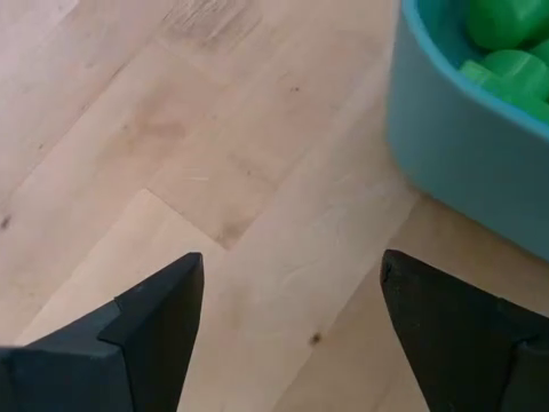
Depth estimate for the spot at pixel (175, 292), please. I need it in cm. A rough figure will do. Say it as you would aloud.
Eight centimetres
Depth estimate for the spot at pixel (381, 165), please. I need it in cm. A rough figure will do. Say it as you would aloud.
Fifteen centimetres
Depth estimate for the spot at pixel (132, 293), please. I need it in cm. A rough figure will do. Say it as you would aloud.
Eight centimetres
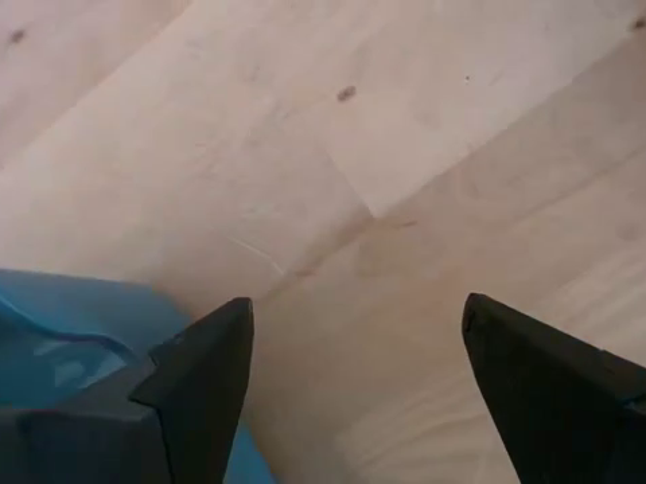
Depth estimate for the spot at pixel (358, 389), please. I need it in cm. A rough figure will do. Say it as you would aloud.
Fourteen centimetres
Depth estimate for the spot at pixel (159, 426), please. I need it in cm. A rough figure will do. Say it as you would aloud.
Six centimetres
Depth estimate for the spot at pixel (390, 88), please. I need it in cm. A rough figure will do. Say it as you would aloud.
Thirteen centimetres
